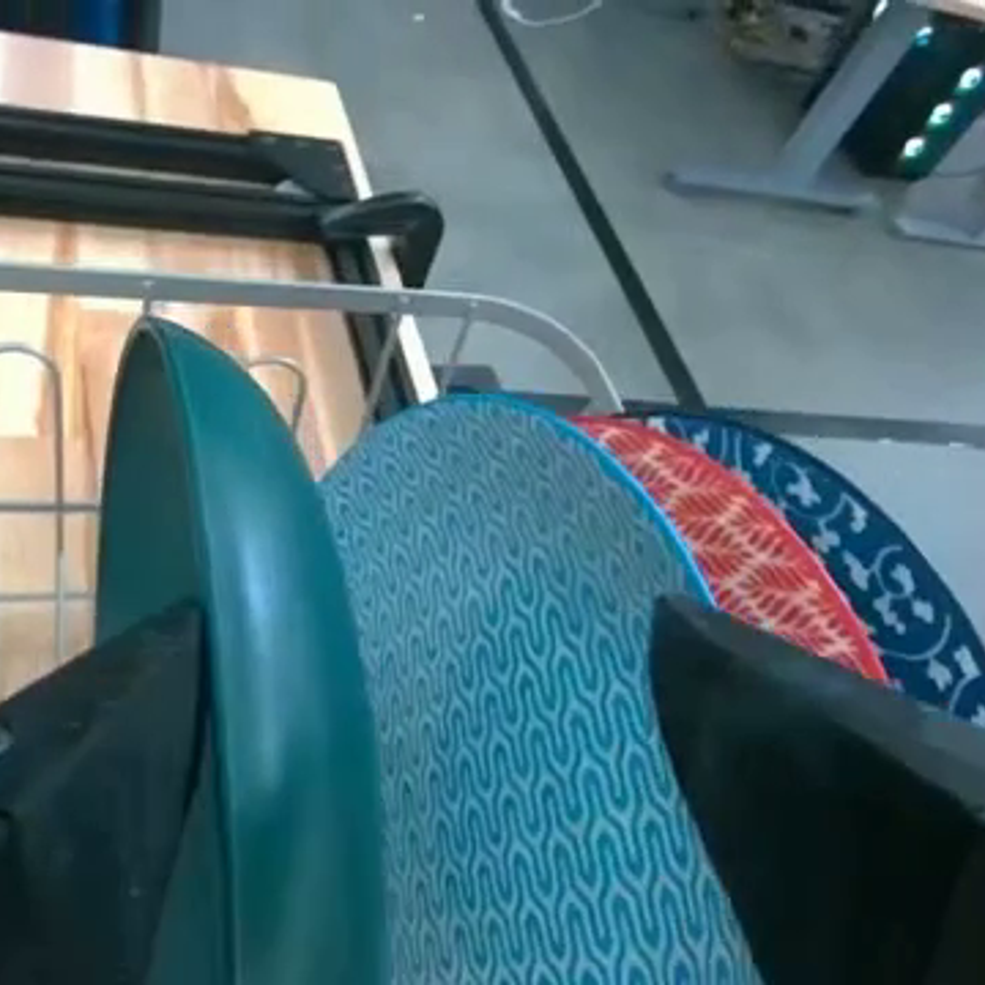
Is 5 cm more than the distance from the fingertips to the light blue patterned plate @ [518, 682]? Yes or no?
No.
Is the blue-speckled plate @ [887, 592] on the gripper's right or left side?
Right.
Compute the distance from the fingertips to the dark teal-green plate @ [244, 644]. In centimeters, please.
Around 2.7 cm.
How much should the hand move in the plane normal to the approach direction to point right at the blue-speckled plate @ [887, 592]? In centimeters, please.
Right: 9.4 cm, down: 2.8 cm.
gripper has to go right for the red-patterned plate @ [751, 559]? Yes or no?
Yes.
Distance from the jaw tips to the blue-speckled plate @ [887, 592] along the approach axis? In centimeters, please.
Around 6.7 cm.
